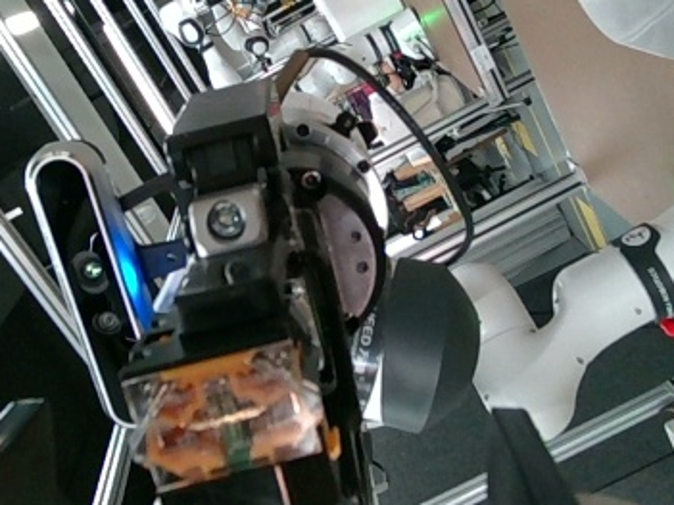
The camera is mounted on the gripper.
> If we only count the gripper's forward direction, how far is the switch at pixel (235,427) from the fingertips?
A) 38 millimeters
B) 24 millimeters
A) 38 millimeters
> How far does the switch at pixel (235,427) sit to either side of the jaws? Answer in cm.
1.4 centimeters left.
